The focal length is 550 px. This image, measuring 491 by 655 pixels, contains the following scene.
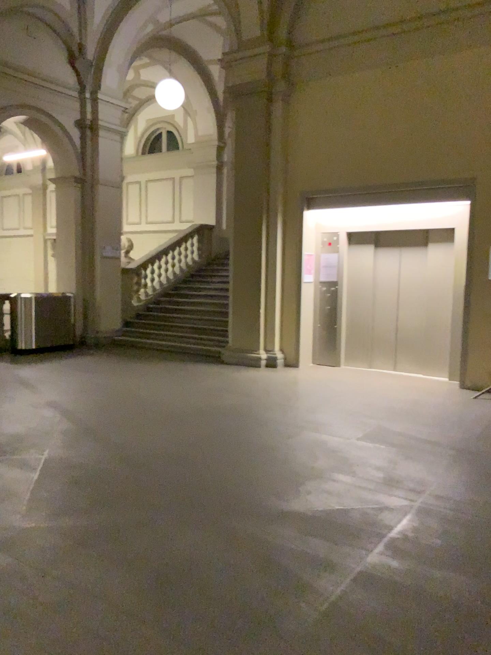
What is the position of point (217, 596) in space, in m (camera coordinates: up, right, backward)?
(-1.19, -0.12, -2.35)

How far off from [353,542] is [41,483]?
2016 millimetres

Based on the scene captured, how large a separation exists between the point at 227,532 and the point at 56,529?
0.92m

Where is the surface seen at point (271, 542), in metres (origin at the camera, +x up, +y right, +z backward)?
(-1.15, 0.14, -2.83)

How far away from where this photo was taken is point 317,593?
2.39 m

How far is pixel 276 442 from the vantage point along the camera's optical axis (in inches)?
178

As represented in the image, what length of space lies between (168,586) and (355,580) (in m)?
0.85

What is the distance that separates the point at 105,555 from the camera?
8.73ft

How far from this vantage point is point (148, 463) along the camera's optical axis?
3.96m

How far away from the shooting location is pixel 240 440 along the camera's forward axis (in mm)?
4574

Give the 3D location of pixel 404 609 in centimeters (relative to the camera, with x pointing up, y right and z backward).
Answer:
(-121, 67, -230)

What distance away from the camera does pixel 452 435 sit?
475 cm

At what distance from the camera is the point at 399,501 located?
3.39 metres

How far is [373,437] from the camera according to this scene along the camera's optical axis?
4.70m

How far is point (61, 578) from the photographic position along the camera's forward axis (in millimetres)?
2463
